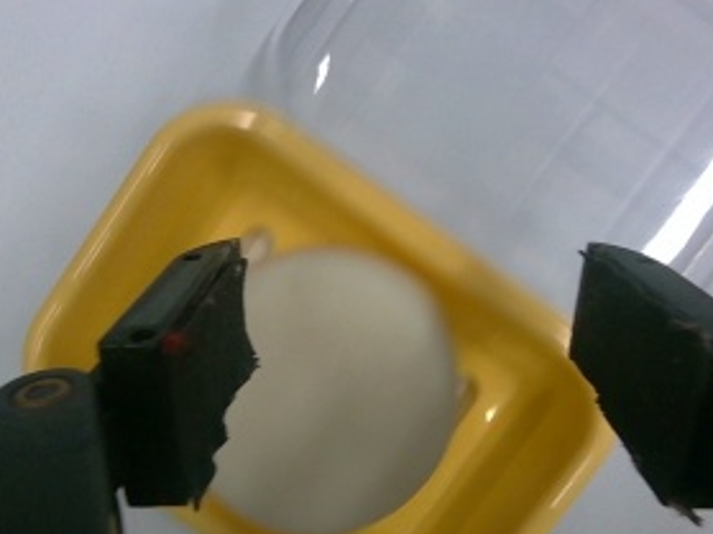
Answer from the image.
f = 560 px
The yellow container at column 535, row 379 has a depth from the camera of 6.2 in.
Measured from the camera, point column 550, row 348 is 5.5 in away.
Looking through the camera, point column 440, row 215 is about 6.5 in away.
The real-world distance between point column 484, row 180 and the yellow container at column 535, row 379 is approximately 2.3 in.
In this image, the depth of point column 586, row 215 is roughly 6.3 in.
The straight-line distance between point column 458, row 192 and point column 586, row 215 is 1.5 in.
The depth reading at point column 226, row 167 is 5.9 in.
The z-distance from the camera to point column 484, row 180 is 6.4 in.
